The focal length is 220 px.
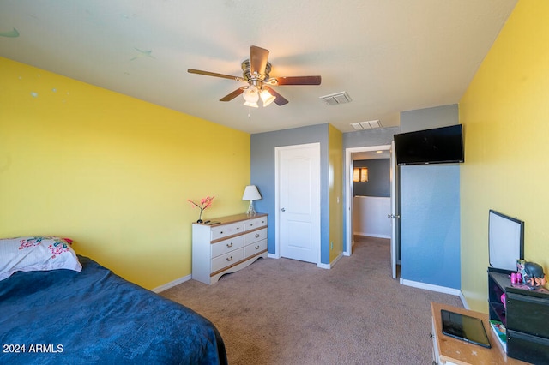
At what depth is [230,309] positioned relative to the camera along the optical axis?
8.21 ft

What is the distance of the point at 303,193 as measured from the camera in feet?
13.1

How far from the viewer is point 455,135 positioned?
249cm

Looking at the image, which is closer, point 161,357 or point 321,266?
point 161,357

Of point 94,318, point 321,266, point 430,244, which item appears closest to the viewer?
point 94,318

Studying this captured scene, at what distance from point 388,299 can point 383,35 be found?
2811mm

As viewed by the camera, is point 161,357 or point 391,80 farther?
point 391,80

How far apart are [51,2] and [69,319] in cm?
183

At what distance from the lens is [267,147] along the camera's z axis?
4.35m

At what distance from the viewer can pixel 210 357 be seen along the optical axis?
1177 mm

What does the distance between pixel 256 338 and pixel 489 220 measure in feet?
7.28

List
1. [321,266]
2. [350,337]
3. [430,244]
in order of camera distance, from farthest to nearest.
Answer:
1. [321,266]
2. [430,244]
3. [350,337]

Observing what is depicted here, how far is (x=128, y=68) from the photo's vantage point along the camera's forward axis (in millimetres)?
2006

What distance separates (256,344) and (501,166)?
93.9 inches

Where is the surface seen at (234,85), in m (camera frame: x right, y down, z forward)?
(-0.41, -1.01, 2.28)

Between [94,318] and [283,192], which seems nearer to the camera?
[94,318]

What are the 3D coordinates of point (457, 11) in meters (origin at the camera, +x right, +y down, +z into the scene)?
(1.12, -1.04, 1.34)

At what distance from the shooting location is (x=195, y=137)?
134 inches

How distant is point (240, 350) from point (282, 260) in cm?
222

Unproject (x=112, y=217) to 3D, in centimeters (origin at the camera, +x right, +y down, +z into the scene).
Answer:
(-183, 39, 248)

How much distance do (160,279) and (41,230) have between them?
4.59 feet

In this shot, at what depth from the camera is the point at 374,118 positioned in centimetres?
346

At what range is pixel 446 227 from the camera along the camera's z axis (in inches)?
112
